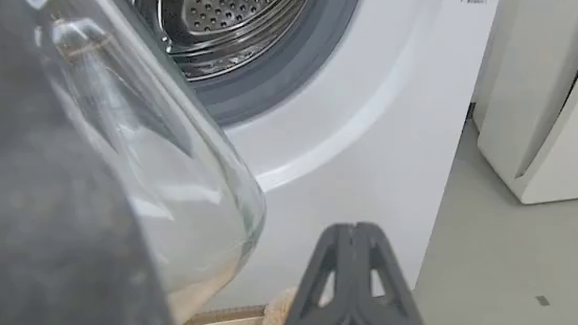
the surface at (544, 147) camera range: 85 cm
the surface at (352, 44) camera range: 50 cm
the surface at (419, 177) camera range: 59 cm
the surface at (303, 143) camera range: 55 cm
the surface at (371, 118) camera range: 53 cm
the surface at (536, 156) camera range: 90 cm
